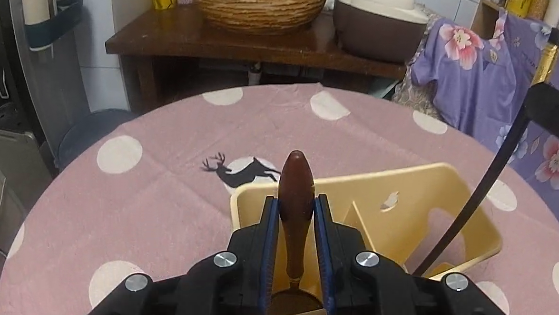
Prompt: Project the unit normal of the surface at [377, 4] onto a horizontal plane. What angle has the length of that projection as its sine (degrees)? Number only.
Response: 77

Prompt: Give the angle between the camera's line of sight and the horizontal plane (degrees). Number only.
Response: 44

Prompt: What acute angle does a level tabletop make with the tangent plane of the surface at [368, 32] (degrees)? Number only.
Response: 75

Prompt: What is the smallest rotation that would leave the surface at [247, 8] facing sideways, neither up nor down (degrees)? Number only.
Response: 13

